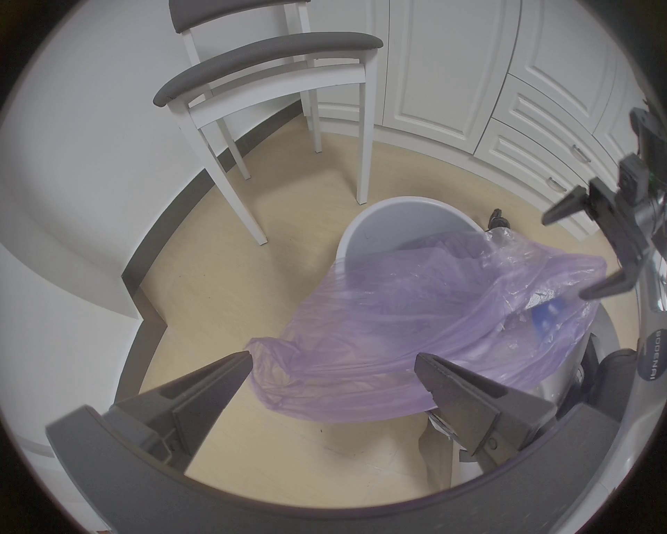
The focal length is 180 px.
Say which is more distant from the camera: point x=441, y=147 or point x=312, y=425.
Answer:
point x=441, y=147
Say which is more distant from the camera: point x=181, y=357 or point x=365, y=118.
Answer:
point x=181, y=357
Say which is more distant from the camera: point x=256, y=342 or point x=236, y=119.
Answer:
point x=236, y=119
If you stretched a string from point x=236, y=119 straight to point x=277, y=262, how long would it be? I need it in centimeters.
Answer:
74.2 centimetres
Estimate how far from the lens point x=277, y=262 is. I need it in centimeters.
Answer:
48.8 centimetres
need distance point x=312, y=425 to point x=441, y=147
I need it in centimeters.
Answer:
102.0 centimetres
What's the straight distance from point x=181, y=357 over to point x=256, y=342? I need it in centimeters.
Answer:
26.4 centimetres
